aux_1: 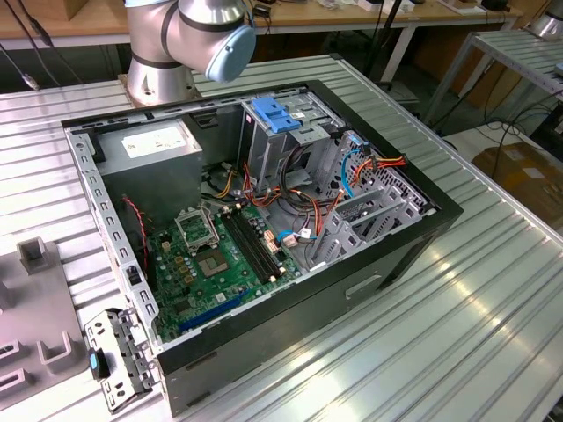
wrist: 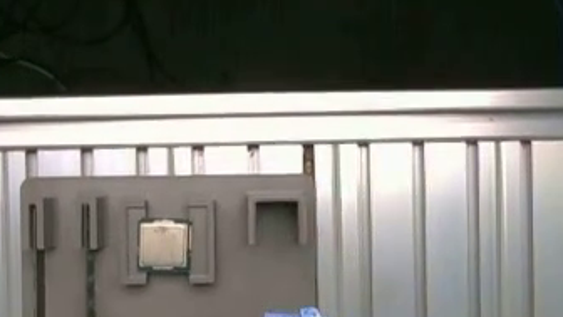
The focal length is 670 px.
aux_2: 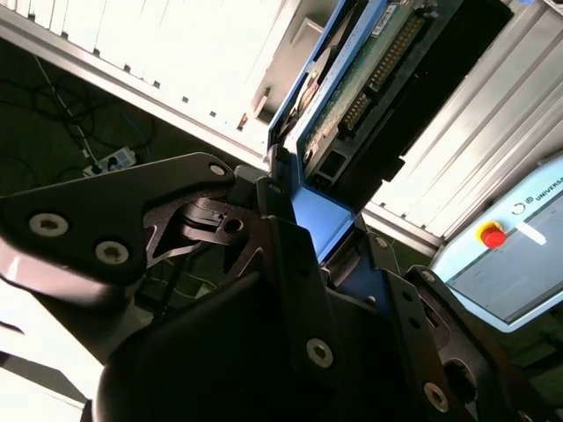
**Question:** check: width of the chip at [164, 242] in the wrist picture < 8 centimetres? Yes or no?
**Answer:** yes

